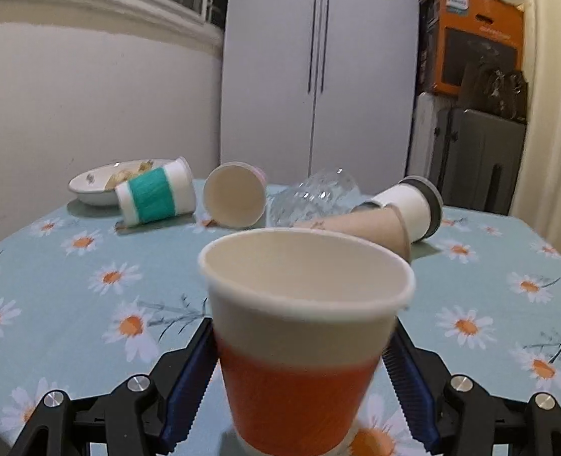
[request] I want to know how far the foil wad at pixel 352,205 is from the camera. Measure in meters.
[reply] I don't see a foil wad.
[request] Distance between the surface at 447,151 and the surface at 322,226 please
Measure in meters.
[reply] 1.074 metres
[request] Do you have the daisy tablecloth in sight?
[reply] yes
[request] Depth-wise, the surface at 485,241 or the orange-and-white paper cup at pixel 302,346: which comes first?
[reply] the orange-and-white paper cup at pixel 302,346
